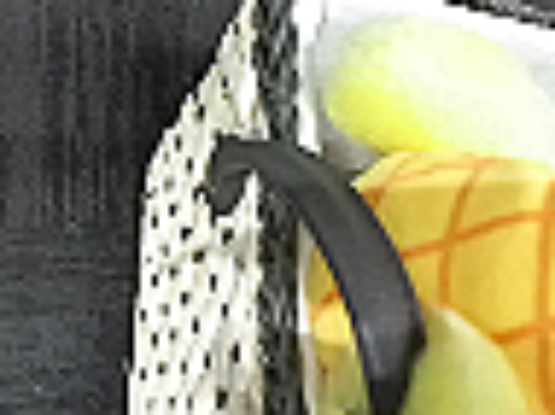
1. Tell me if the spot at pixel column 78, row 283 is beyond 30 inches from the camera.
no
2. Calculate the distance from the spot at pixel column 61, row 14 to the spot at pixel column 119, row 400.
about 10.2 inches
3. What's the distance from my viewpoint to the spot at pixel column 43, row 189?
about 13.4 inches
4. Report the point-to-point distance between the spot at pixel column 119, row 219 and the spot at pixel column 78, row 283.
about 1.9 inches
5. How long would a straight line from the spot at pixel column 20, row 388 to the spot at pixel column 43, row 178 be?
about 5.2 inches
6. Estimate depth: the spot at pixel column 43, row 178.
about 13.4 inches
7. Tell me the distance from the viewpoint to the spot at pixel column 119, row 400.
about 13.7 inches
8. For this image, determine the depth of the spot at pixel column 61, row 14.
about 13.9 inches
